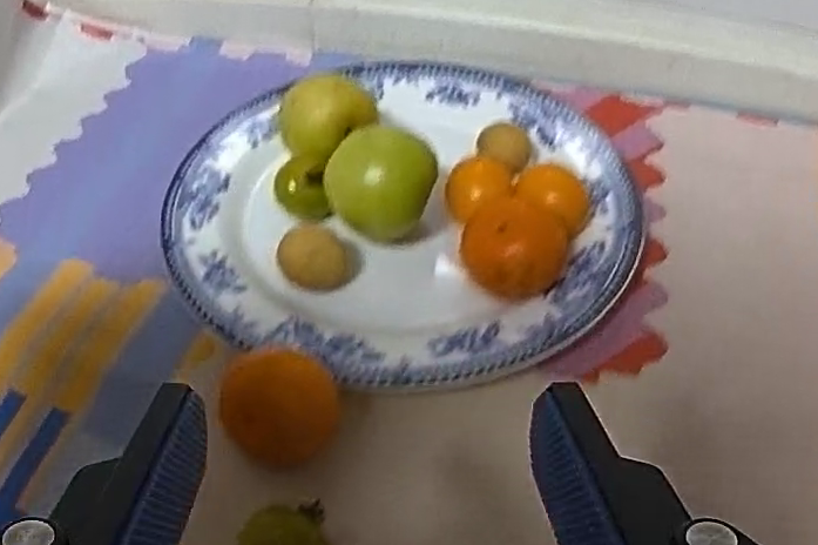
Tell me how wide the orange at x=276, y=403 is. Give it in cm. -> 4.1 centimeters
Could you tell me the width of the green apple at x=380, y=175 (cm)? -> Just about 4.4 centimeters.
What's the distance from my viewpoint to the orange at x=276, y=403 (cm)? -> Maybe 22.0 centimeters.
